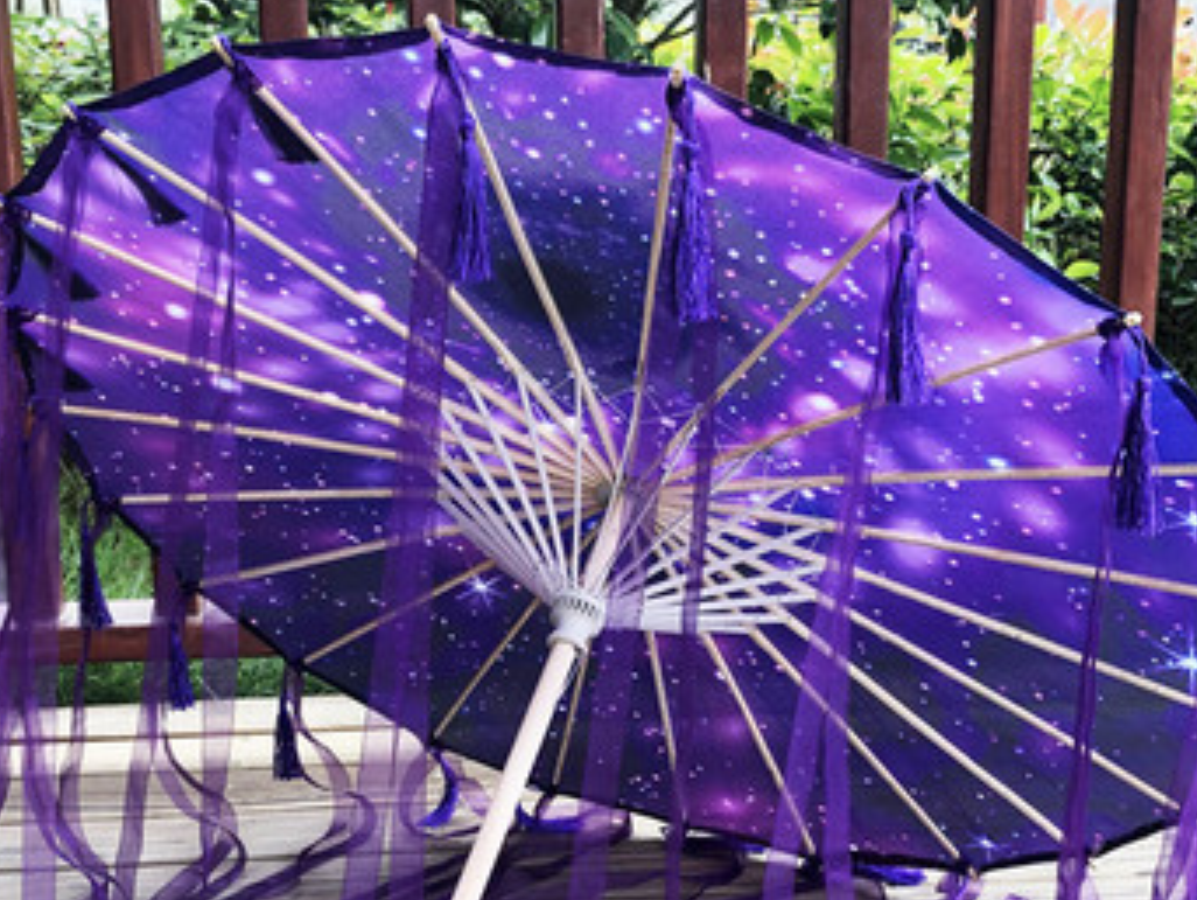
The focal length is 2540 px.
Weighing the oil-paper umbrella at pixel (649,460) against the purple tassel at pixel (908,309) for camera distance, the nearer is the purple tassel.
